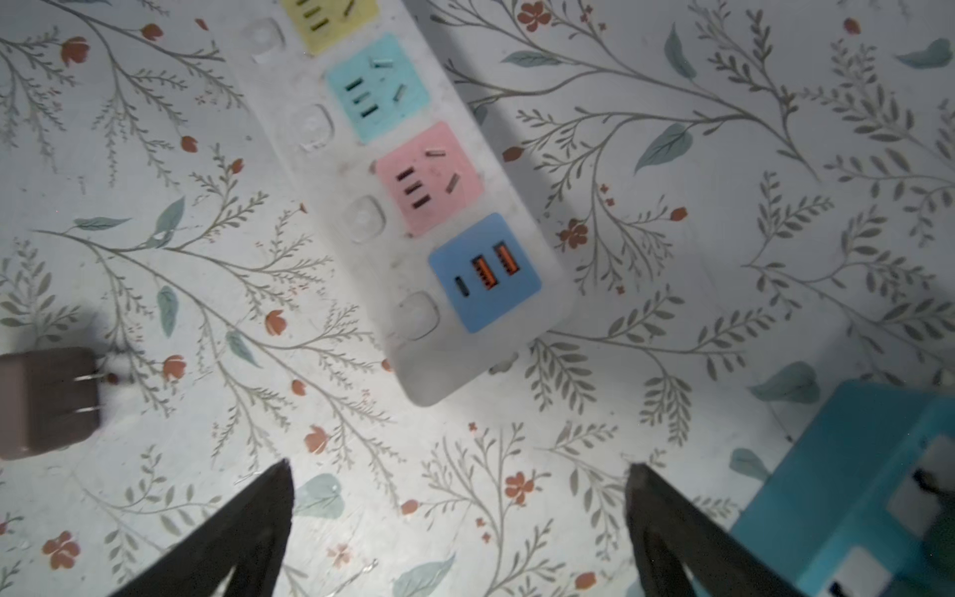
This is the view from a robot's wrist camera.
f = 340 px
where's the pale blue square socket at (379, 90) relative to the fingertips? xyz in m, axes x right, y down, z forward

(-0.032, -0.128, 0.044)

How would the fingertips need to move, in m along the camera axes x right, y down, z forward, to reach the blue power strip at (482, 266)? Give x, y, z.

(0.010, -0.059, 0.038)

